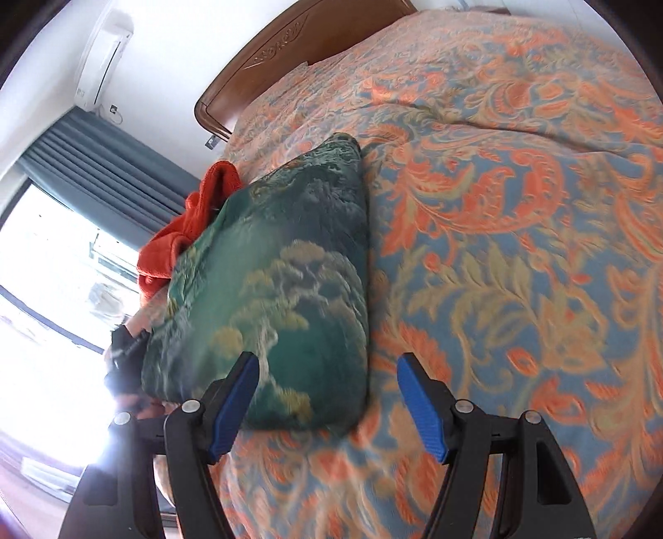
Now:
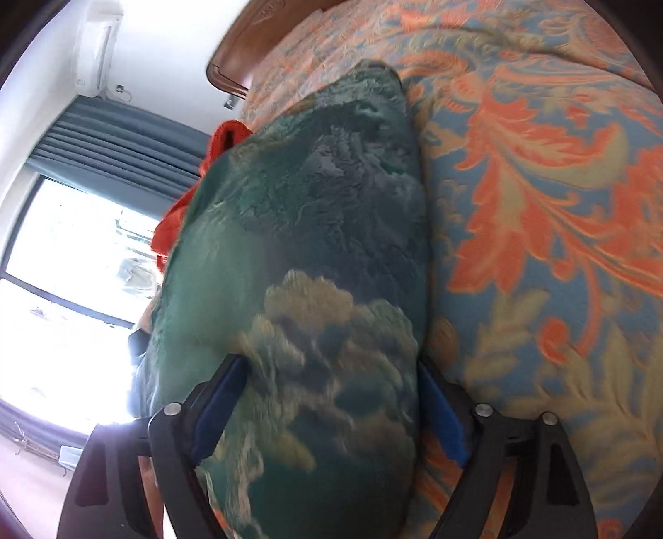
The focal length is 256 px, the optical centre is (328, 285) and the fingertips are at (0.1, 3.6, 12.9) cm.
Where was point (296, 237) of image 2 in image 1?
[297, 227]
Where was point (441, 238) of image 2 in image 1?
[377, 234]
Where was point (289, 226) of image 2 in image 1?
[294, 223]
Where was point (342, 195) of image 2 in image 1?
[319, 210]
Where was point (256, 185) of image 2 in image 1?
[274, 206]
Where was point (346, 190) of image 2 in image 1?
[321, 208]
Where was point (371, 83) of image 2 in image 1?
[338, 151]
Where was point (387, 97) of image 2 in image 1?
[346, 160]
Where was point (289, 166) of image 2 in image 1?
[292, 198]
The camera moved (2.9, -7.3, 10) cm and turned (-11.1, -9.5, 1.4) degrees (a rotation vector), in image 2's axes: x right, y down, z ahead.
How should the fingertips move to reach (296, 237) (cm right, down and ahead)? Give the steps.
Match in image 1: (297, 227)
Lens distortion: small
Without the rotation = (297, 227) rotated by (11.1, 9.5, -1.4) degrees = (337, 173)
Shift in y = 173 - 237 = -64 px
Pixels from centre = 173 - 285 = -112 px
Depth = (focal length * move down - pixels from centre * move ahead) / shift = (256 * (-7.3) - (-112) * 10) / (-64) = (-1868.8 - (-1120)) / (-64) = -748.8 / (-64) = 11.7 cm
Right of the camera = (x - centre x) * depth / focal length = (296 - 328) * 11.7 / 256 = -1.5 cm
Down from the camera = (y - centre y) * depth / focal length = (237 - 285) * 11.7 / 256 = -2.2 cm
From the fingertips = (right, down, depth) - fingertips = (-1.5, -2.2, 11.7) - (0.1, 3.6, 12.9) = (-1.6, -5.8, -1.2) cm
Between the fingers? no
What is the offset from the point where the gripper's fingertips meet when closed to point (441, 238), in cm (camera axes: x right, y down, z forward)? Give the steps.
Match in image 1: (377, 234)
Lens distortion: small
Without the rotation = (377, 234) rotated by (11.1, 9.5, -1.4) degrees = (426, 174)
Shift in y = 174 - 238 = -64 px
Pixels from centre = 174 - 285 = -111 px
Depth = (focal length * move down - pixels from centre * move ahead) / shift = (256 * (-7.3) - (-111) * 10) / (-64) = (-1868.8 - (-1110)) / (-64) = -758.8 / (-64) = 11.9 cm
Right of the camera: about 5.7 cm
Down from the camera: about -2.4 cm
From the fingertips = (right, down, depth) - fingertips = (5.7, -2.4, 11.9) - (0.1, 3.6, 12.9) = (5.6, -6.0, -1.0) cm
Between the fingers? no
